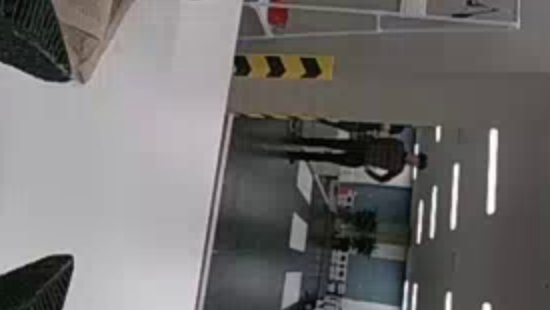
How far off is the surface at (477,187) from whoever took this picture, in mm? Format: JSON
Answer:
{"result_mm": 7103}
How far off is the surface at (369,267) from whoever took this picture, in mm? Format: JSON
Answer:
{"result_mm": 14709}
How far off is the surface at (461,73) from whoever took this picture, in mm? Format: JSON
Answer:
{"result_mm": 2134}
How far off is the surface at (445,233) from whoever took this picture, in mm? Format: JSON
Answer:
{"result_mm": 9138}
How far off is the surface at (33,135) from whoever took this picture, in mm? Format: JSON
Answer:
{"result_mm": 277}
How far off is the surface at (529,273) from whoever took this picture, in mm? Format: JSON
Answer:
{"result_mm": 4603}
